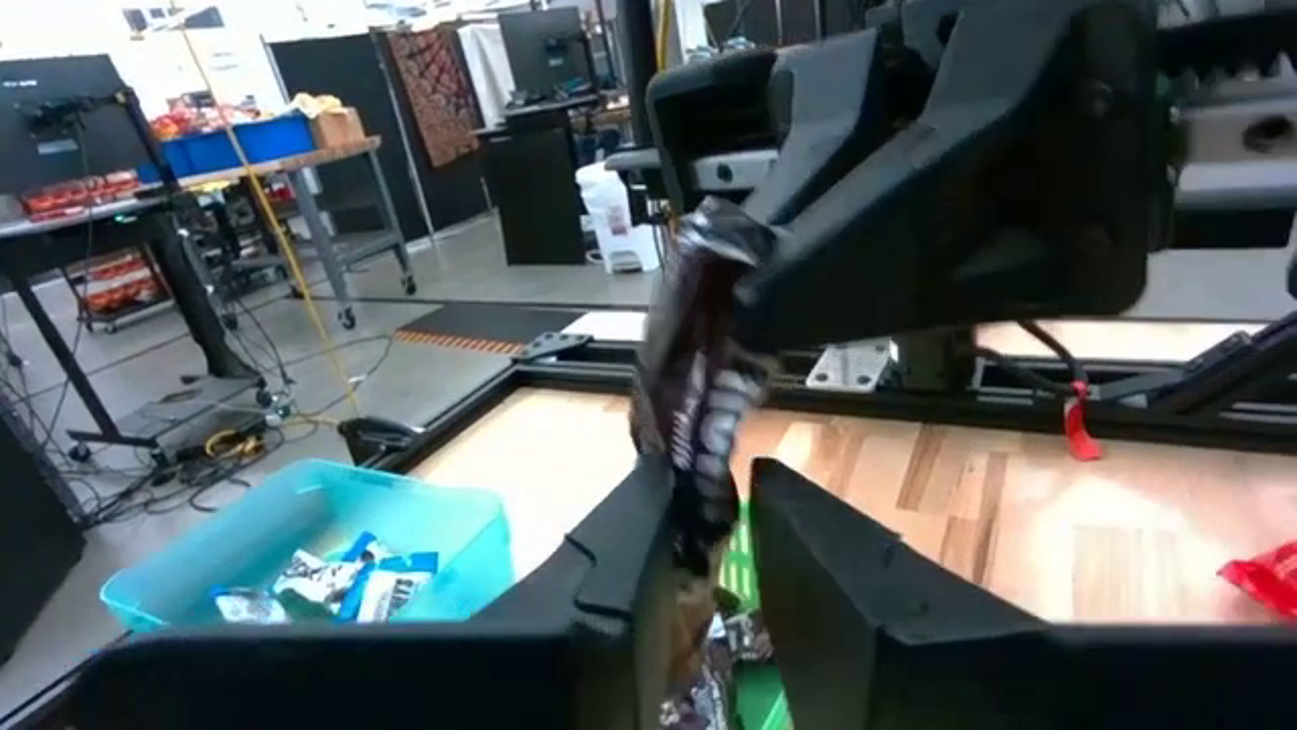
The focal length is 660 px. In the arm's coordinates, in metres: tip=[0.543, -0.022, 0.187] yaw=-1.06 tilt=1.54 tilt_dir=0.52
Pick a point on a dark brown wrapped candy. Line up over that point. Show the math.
Dark brown wrapped candy: pixel (685, 396)
Going straight down, the gripper lands at: (715, 485)
Offset right in the image: about -0.003 m
Offset up in the image: about -0.002 m
Image right, in the arm's axes = (cos(yaw), sin(yaw)) = (cos(-1.06), sin(-1.06)) = (0.489, -0.872)
Image up, in the arm's axes = (-sin(yaw), cos(yaw)) = (0.872, 0.489)
Move = offset right * image right + offset up * image up = -0.003 * (0.489, -0.872) + (-0.002) * (0.872, 0.489) = (-0.003, 0.002) m
Goal = tip + move = (0.543, -0.022) + (-0.003, 0.002) = (0.540, -0.020) m
Length of the move = sqrt((-0.003)^2 + 0.002^2) = 0.004 m
Lined up before the move (within 0.02 m)? 0.004 < 0.02, so yes
